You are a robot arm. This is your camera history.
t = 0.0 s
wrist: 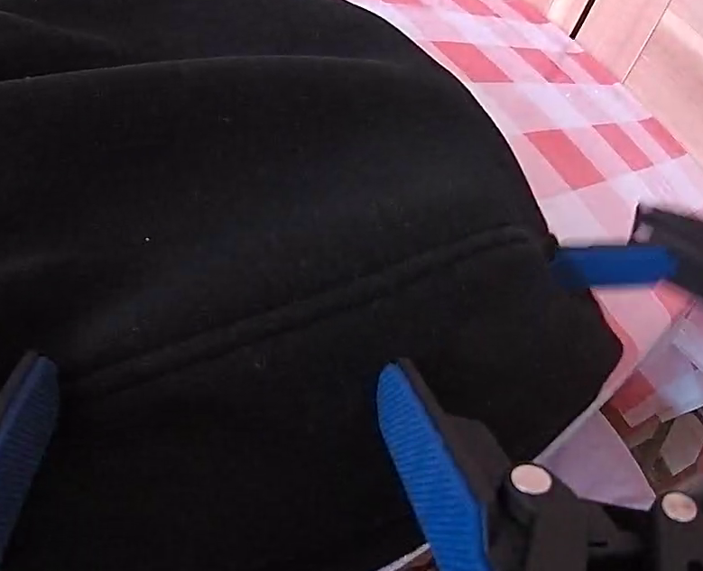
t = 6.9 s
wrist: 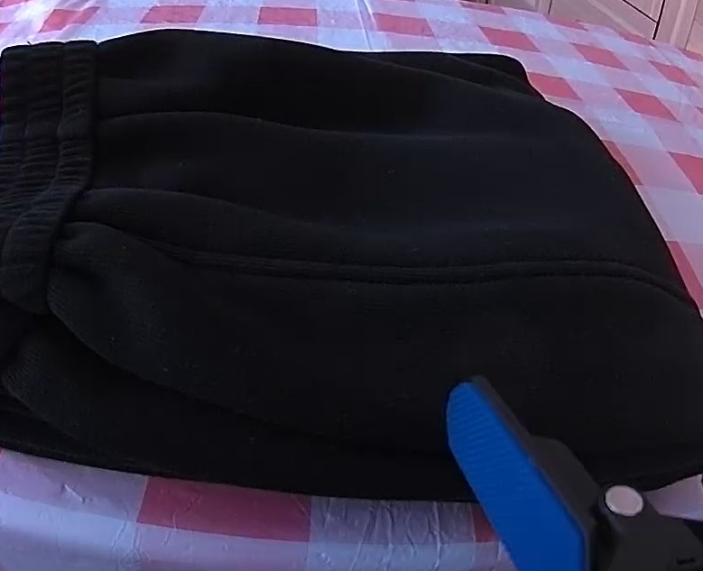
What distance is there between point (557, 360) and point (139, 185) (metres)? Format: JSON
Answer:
{"answer_m": 0.158}
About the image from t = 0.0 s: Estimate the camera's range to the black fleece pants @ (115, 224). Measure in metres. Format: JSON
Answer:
{"answer_m": 0.128}
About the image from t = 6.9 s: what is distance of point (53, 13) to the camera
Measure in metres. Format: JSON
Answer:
{"answer_m": 0.477}
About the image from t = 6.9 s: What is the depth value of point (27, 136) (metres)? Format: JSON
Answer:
{"answer_m": 0.197}
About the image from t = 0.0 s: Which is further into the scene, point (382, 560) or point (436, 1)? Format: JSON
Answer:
{"answer": "point (436, 1)"}
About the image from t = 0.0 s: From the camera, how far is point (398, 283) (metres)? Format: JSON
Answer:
{"answer_m": 0.147}
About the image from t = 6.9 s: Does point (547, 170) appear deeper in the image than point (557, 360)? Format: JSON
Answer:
{"answer": true}
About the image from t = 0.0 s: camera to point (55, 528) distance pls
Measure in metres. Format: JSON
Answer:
{"answer_m": 0.086}
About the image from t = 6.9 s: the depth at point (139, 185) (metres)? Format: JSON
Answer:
{"answer_m": 0.197}
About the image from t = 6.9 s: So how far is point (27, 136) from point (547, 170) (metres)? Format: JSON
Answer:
{"answer_m": 0.219}
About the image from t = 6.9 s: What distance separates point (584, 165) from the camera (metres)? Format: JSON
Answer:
{"answer_m": 0.231}
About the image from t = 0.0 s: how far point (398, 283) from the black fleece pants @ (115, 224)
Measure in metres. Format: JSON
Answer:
{"answer_m": 0.074}
